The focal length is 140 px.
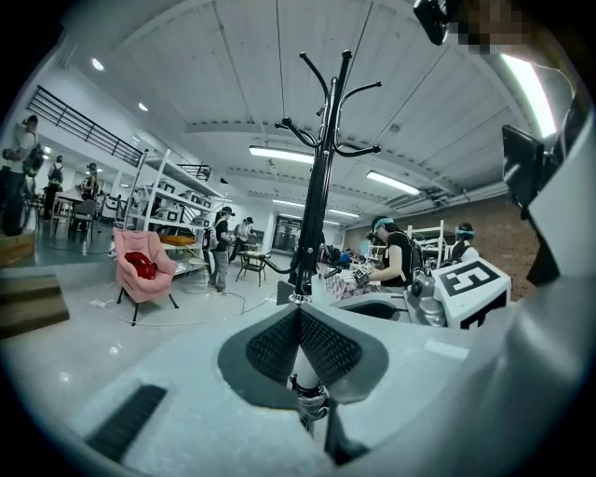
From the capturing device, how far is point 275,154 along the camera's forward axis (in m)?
2.245

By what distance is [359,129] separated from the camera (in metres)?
1.695

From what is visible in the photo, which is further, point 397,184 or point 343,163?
point 343,163

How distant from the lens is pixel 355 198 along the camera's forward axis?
13.025ft

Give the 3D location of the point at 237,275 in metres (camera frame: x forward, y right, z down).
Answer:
(3.153, -1.486, 0.974)

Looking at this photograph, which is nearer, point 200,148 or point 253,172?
point 200,148

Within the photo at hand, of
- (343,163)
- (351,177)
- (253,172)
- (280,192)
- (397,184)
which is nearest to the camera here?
(397,184)

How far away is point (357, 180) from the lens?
3246 millimetres

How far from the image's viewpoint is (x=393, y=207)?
3634 millimetres

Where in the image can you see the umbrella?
[308, 395]

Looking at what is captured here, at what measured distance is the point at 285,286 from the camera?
0.935 meters

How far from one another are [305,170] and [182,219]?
506.3cm

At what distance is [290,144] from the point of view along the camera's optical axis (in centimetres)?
234.3

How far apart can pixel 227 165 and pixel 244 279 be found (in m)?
3.139

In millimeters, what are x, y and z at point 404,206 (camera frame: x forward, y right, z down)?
(3350, 2972, -805)

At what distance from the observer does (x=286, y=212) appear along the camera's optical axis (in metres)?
4.705

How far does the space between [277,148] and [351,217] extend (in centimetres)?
342.1

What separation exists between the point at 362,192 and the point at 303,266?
421.1 centimetres
